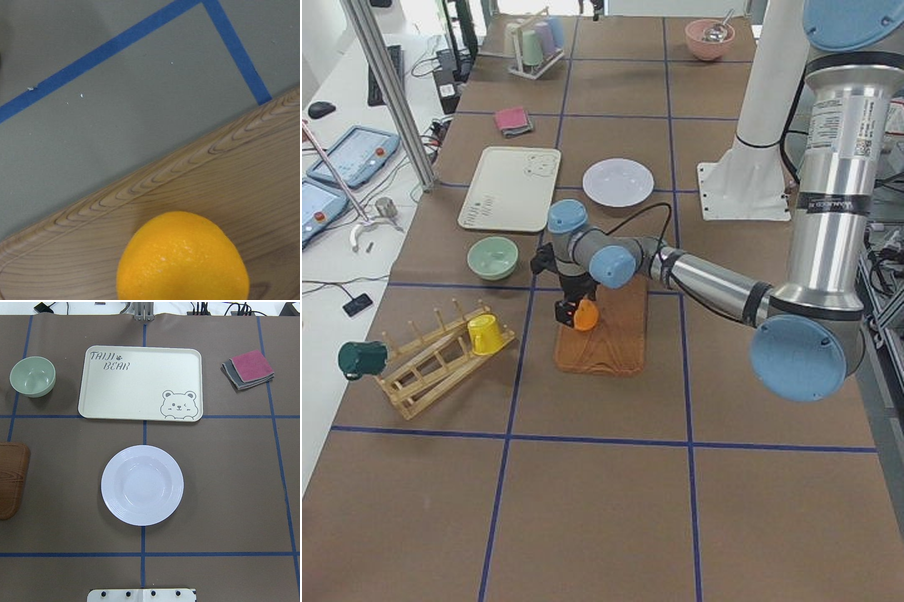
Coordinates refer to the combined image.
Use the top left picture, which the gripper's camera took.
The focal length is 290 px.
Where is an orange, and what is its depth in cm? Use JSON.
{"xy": [182, 258], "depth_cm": 14.5}
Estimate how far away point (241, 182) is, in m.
0.190
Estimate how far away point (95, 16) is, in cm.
19.8
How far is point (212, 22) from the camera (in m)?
0.196
